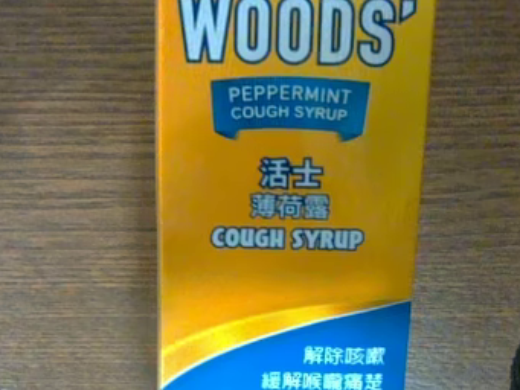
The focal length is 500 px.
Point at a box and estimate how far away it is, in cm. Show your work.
Location: (296, 20)
Edge pixels: (159, 209), (417, 209)
Size in pixels = 417 - 159 = 258 px
Actual size ≈ 5.4 cm
Distance = focal length · actual size / size in pixels = 500 · 5.4 / 258 = 10.5 cm
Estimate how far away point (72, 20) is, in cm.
13.8
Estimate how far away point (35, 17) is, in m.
0.138
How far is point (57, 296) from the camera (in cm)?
15.0
